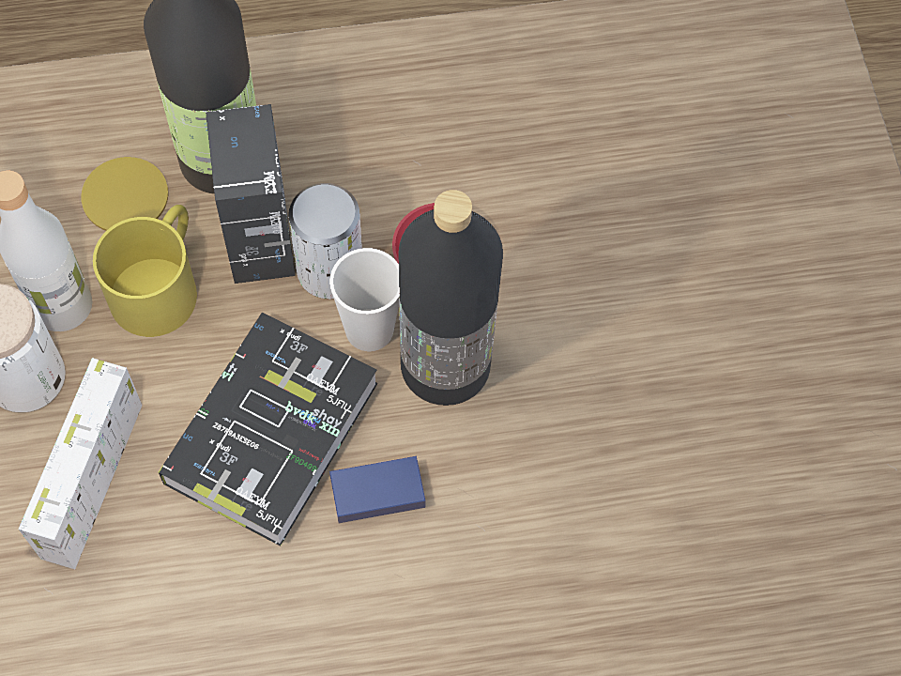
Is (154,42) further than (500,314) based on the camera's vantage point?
No

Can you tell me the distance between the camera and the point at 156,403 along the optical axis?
1.492m

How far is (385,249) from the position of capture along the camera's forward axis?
1.567m

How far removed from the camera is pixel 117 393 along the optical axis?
4.604 ft

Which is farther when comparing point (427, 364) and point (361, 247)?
point (361, 247)

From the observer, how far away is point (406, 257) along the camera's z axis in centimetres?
129.0

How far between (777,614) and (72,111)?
874 millimetres

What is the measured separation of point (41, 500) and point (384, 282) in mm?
375

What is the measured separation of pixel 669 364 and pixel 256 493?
1.379 ft

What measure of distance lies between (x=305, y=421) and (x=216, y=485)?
0.334ft

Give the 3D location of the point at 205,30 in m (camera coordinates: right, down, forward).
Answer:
(-0.215, -0.270, 1.363)

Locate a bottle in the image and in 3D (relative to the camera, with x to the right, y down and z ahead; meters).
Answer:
[40,257], at (-0.367, -0.072, 1.392)

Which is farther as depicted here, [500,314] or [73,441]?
[500,314]

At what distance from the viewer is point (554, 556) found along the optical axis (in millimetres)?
1437

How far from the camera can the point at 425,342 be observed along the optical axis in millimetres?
1375

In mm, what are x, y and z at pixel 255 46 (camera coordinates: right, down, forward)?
(-209, -312, 1665)

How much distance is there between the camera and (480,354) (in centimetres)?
141.5

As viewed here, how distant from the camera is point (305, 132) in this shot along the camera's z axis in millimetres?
1622
